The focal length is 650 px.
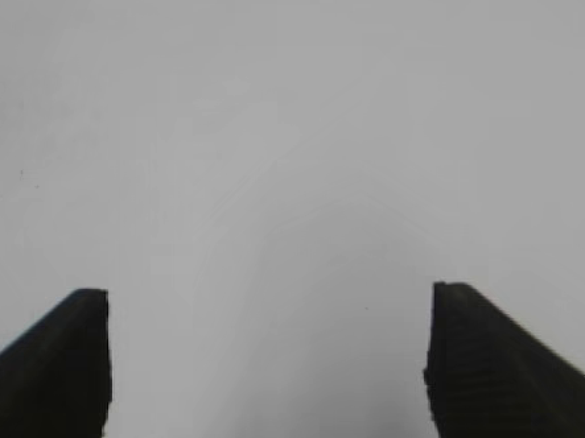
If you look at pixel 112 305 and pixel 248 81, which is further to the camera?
pixel 248 81

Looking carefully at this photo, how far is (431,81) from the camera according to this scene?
487 millimetres

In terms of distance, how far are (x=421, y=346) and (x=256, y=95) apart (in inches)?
8.48

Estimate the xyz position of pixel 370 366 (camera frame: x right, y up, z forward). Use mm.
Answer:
(43, -80, 359)

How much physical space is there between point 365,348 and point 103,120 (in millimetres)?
239

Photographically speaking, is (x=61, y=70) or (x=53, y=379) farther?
(x=61, y=70)

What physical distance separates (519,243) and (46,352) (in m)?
0.36

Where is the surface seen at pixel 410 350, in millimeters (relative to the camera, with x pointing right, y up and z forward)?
(65, -73, 365)

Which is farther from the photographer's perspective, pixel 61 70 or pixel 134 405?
pixel 61 70

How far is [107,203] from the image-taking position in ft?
1.35

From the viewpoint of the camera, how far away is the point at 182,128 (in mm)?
449

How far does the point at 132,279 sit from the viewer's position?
0.38 meters

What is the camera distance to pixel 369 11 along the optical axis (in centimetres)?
53.0

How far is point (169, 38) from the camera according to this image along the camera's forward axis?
501mm

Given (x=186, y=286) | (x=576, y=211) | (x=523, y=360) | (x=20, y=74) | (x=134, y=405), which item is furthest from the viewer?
(x=20, y=74)

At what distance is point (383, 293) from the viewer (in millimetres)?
384

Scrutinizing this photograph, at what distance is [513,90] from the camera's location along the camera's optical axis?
48.4 centimetres

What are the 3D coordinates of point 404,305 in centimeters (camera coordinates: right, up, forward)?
(6.5, -5.0, 38.1)

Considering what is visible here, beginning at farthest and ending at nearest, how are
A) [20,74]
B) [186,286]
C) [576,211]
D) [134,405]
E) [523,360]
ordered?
[20,74] → [576,211] → [186,286] → [134,405] → [523,360]

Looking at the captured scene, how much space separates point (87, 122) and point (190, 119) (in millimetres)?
71

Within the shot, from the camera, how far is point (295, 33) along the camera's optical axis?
0.51 metres

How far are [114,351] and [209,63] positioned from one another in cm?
23.3
